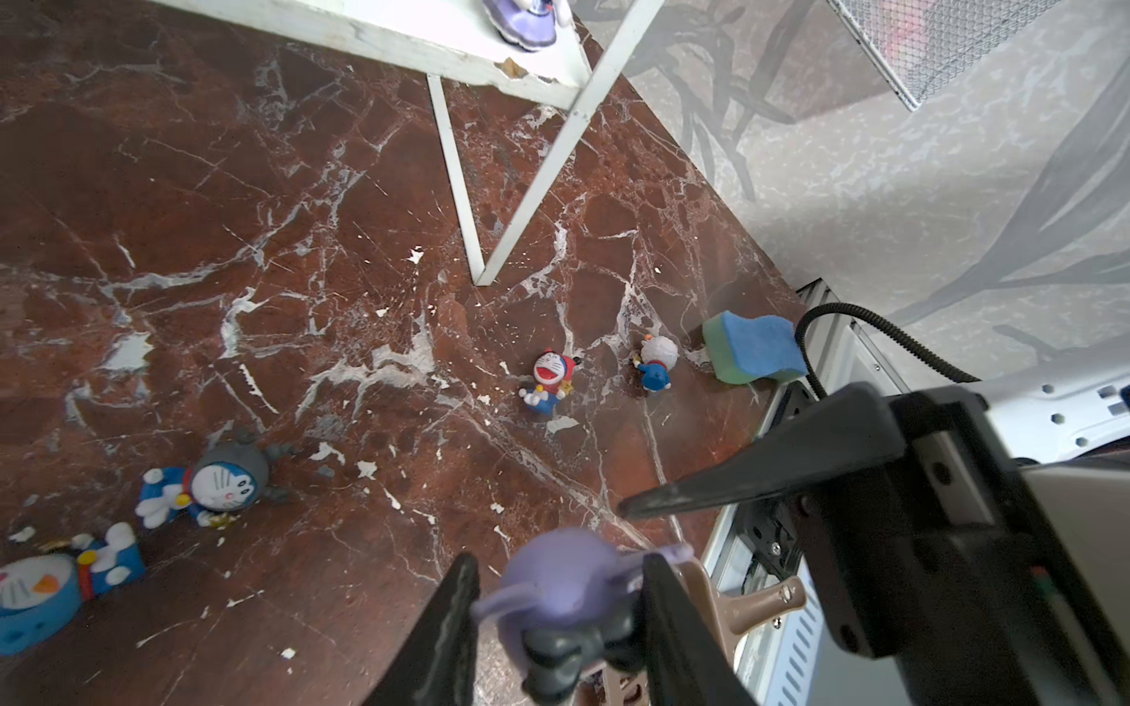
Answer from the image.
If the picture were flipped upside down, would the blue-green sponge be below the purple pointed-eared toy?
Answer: yes
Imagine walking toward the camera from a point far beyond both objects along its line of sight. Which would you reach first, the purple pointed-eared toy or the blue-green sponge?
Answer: the blue-green sponge
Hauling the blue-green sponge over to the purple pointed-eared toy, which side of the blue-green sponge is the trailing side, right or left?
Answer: right
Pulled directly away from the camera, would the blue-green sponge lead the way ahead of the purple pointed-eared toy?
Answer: yes
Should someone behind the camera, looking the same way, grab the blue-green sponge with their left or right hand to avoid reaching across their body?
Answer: right
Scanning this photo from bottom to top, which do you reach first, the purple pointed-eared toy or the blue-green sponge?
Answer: the purple pointed-eared toy
